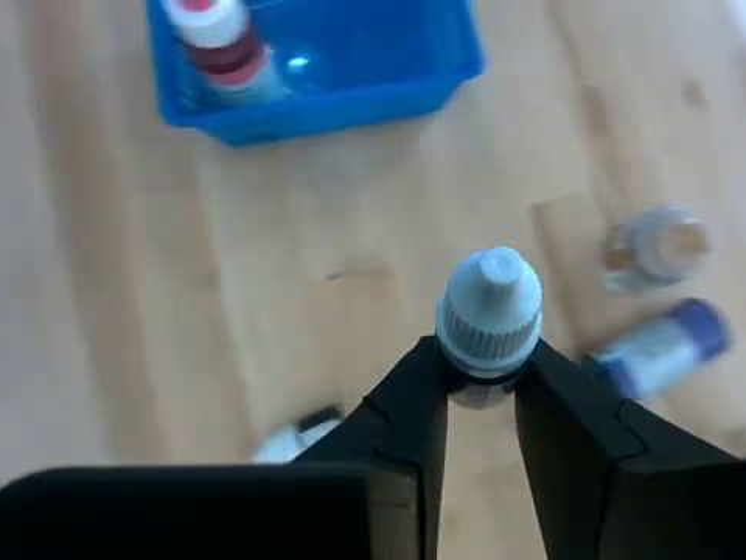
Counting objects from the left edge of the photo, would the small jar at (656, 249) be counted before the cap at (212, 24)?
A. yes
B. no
B. no
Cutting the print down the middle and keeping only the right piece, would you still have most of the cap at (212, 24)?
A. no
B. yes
A. no
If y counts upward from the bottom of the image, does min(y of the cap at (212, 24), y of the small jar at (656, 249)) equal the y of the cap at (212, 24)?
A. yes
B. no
B. no
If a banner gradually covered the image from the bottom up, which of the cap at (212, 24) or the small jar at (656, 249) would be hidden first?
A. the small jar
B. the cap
A. the small jar
